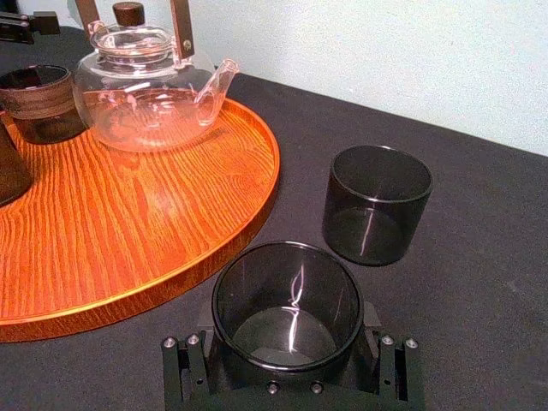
The depth of pixel (402, 241) is 0.22 meters.
Judging by eye, pixel (122, 20) is 0.30 meters from the camera.
Measured from the camera, pixel (332, 44) is 0.42 meters away.
Measured point to point, pixel (443, 328) and pixel (332, 44) are 0.36 meters apart.
Pixel (429, 131) lies at roughly 0.38 meters from the camera.
The estimated depth of pixel (23, 152) from the camera is 0.33 meters.
